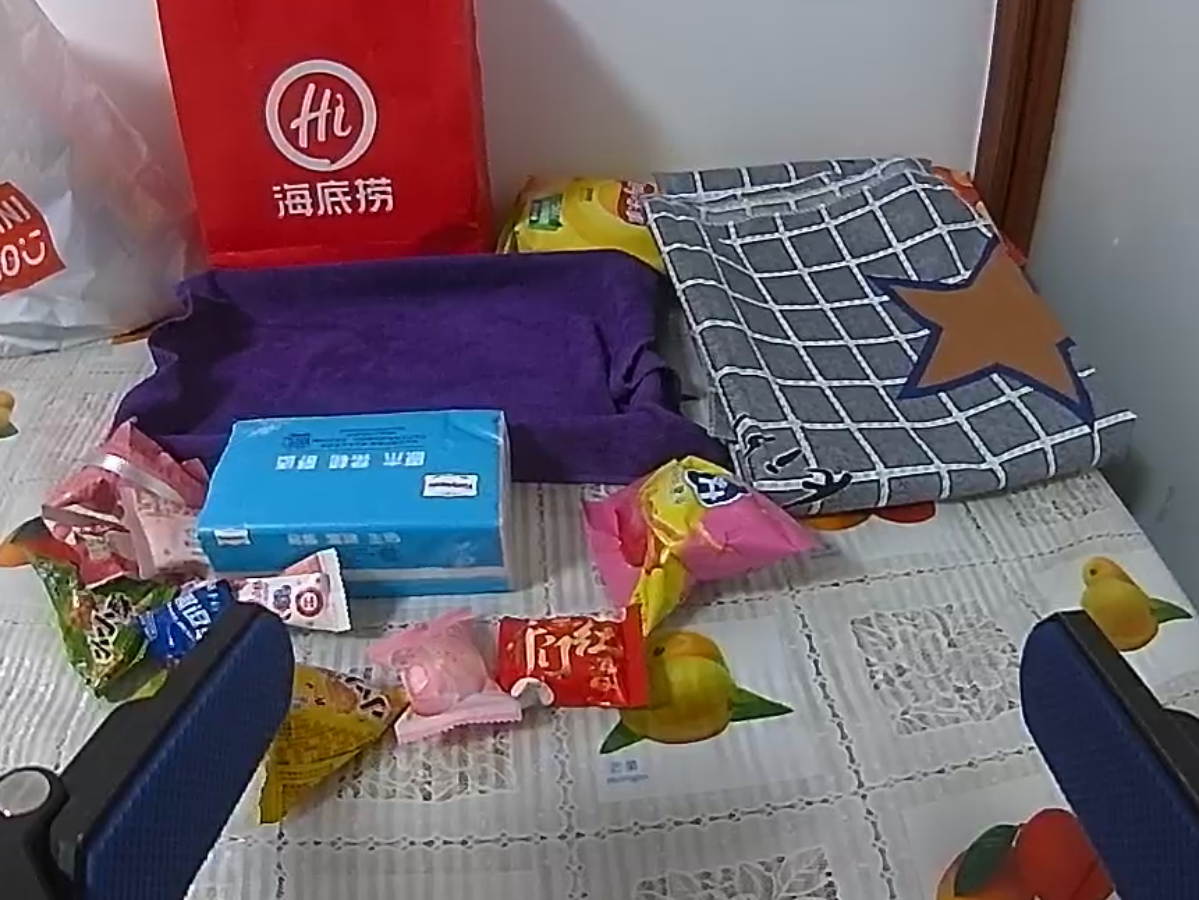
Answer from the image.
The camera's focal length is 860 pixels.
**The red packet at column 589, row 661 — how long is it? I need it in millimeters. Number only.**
67

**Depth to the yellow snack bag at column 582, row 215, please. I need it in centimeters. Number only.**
66

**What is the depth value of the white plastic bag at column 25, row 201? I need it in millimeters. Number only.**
497

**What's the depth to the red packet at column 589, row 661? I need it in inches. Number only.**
14

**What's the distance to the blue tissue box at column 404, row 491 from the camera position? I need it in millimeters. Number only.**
392

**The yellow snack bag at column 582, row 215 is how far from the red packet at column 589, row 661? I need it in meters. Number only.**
0.39

